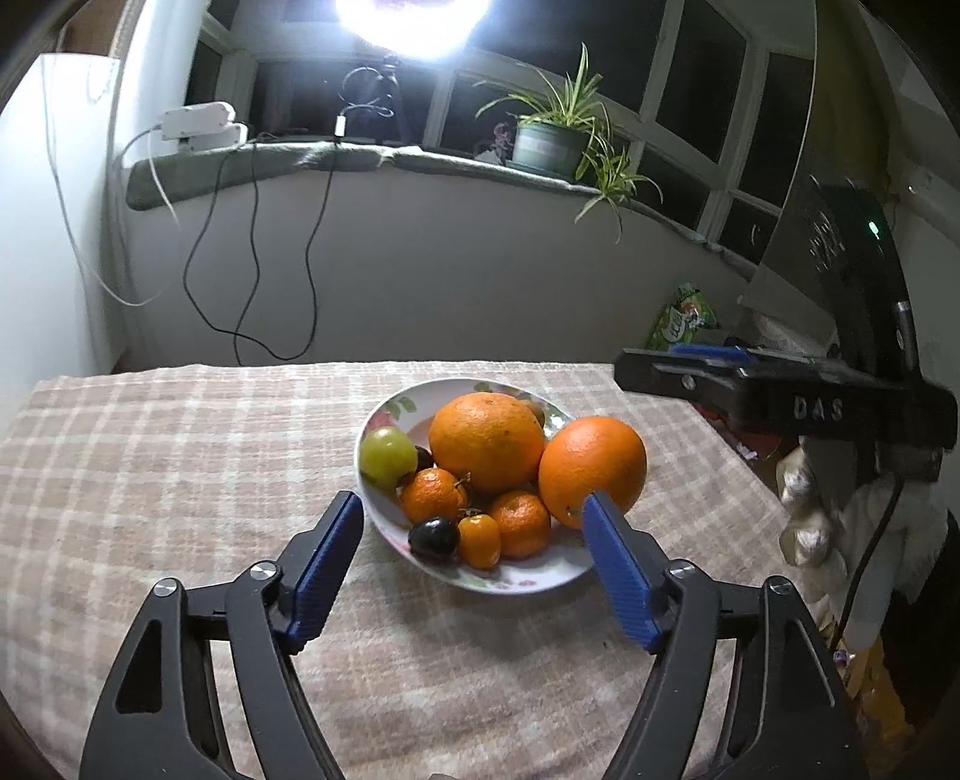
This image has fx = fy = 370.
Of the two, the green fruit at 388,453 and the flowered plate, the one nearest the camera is the green fruit.
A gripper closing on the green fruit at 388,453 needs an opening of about 0.032 meters.
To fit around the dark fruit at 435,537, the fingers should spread 0.024 meters.
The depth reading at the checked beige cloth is 0.230 meters.
